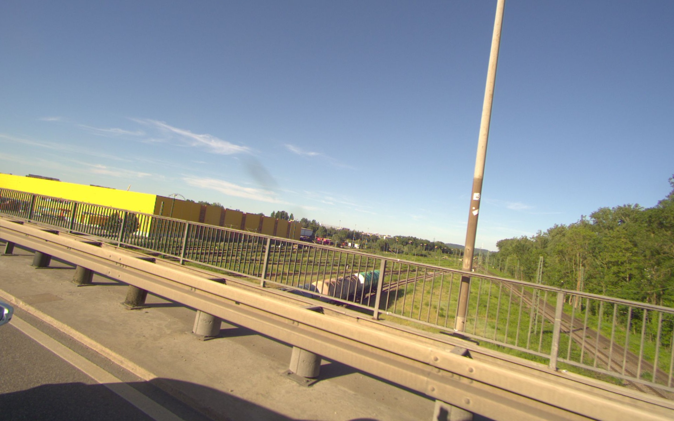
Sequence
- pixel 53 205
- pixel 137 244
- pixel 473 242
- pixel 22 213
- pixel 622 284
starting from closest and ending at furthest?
pixel 473 242, pixel 137 244, pixel 53 205, pixel 22 213, pixel 622 284

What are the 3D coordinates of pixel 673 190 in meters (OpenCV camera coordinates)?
(67.10, -5.62, 69.32)

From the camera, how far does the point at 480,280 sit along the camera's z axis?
4.89 metres

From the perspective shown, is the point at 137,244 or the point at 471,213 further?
the point at 137,244

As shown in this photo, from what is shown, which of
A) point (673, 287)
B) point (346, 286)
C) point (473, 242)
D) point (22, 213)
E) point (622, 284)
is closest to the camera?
point (473, 242)

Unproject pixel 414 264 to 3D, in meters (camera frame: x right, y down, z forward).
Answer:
(1.18, 0.67, 5.40)

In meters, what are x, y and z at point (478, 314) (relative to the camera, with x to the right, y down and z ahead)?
(23.89, 15.54, 59.17)

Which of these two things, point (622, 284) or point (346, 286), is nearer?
point (346, 286)

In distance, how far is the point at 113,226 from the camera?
9437 millimetres

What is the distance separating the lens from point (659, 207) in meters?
60.4

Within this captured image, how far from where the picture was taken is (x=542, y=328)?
55811 millimetres

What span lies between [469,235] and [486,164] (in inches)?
43.7

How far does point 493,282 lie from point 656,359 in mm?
61939

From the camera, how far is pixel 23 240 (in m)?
5.45

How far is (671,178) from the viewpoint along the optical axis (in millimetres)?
68262

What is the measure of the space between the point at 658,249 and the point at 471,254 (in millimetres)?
81681

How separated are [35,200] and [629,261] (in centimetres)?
10357

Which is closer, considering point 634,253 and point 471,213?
point 471,213

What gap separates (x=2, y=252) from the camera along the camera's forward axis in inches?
256

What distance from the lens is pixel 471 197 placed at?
5.44m

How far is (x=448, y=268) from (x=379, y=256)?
3.60 feet

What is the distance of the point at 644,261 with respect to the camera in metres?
64.7

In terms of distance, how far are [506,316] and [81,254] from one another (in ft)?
221
